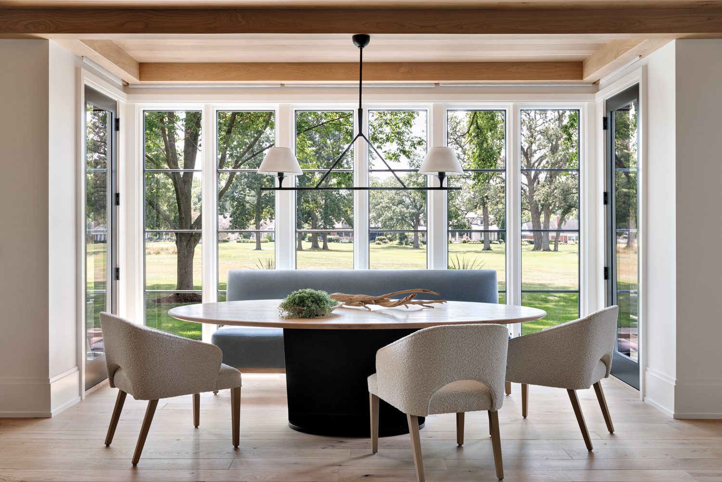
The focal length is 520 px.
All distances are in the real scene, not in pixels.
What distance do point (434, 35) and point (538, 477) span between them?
8.91ft

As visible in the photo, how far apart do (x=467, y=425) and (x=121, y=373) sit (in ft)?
6.21

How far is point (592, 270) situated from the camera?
4.25 m

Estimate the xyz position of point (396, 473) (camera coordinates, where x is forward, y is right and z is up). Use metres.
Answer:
(2.37, 0.16, -1.05)

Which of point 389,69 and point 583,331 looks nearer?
point 583,331

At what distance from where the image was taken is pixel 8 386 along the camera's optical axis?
3148mm

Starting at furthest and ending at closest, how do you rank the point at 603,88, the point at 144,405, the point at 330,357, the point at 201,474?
1. the point at 603,88
2. the point at 144,405
3. the point at 330,357
4. the point at 201,474

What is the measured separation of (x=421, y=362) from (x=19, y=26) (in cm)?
296

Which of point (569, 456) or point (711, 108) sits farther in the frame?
point (711, 108)

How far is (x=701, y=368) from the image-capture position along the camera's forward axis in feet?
10.3

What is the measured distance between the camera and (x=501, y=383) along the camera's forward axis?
2.29 meters

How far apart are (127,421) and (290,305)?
132 cm

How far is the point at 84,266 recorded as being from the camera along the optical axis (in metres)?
3.57

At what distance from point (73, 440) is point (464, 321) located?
6.98ft

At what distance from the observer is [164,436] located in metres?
2.82

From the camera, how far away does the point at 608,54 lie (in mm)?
3707

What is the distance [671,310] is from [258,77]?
132 inches

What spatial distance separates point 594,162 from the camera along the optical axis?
168 inches

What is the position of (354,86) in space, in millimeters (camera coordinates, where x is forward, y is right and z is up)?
(4266, -53, 1262)

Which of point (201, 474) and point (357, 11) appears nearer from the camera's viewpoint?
point (201, 474)

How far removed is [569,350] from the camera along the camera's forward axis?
256 cm

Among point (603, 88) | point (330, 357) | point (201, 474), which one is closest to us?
point (201, 474)

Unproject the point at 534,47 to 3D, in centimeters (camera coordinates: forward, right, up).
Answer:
(381, 126, 141)
